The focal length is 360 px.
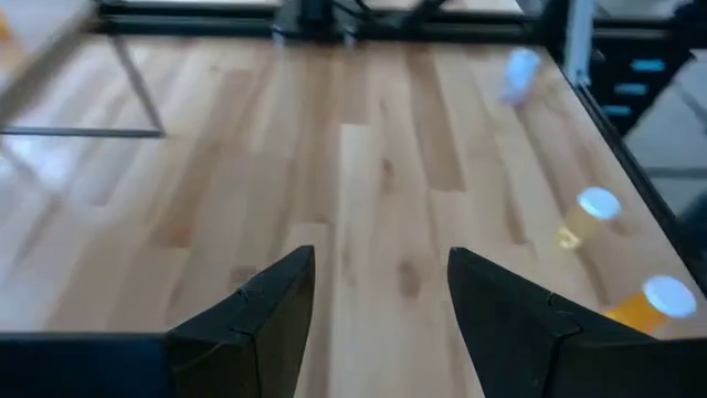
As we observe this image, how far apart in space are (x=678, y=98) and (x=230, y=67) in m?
2.56

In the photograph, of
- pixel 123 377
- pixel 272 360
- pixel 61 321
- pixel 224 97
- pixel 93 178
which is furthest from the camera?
pixel 224 97

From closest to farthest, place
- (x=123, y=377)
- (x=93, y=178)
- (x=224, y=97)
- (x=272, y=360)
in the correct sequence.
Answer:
(x=123, y=377) < (x=272, y=360) < (x=93, y=178) < (x=224, y=97)

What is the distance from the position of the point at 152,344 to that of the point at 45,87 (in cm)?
59.6

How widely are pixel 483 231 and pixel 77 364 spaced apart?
337 millimetres

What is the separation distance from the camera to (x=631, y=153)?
0.41 m

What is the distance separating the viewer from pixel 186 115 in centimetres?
43.4

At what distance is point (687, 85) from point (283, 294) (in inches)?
116.39

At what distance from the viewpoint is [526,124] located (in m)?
0.44

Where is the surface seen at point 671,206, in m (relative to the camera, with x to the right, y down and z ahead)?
(0.321, 0.004, 0.360)

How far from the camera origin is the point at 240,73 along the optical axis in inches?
19.44

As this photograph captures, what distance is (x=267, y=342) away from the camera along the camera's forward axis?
0.203 ft

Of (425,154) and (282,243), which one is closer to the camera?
(282,243)

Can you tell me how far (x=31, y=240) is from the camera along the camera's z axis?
1.043 ft

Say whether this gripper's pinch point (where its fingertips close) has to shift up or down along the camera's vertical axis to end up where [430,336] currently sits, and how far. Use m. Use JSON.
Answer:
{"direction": "down", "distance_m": 0.085}

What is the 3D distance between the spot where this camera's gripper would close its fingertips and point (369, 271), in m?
0.20

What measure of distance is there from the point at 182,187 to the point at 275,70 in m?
0.23

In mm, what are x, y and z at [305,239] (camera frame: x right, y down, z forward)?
(-46, 34, 327)

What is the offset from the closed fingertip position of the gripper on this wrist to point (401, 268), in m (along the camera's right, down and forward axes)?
(0.030, 0.038, 0.202)

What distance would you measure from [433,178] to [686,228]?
0.25m

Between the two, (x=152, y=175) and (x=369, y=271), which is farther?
(x=152, y=175)

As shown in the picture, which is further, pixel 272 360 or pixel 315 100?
pixel 315 100

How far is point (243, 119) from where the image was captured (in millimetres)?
430

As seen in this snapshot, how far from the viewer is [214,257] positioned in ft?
1.03

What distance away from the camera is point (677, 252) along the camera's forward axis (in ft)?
1.08

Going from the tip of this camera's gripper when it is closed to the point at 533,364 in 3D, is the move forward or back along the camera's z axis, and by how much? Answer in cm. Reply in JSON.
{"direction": "back", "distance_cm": 4.3}

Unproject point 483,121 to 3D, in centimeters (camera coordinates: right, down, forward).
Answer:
(15.8, -10.0, 44.2)
